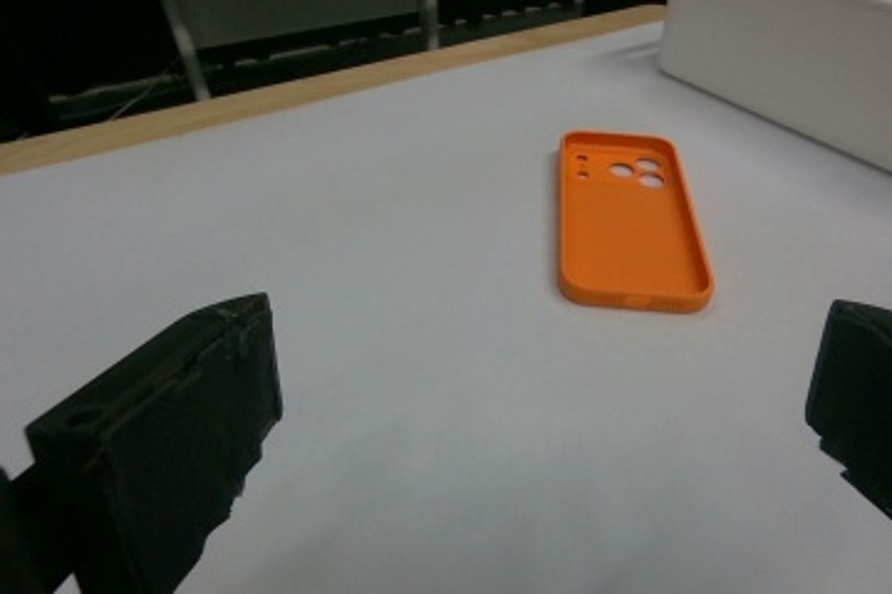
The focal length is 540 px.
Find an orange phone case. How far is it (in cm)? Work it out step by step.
Location: (633, 261)
Endpoints: (561, 221), (695, 221)
Apparent size = 695 - 561 = 134 px
Physical size ≈ 7.5 cm
Distance from the camera = focal length · physical size / apparent size = 540 · 7.5 / 134 = 30.2 cm
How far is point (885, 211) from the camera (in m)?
0.327
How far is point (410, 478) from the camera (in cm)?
19.4
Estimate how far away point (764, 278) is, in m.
0.279
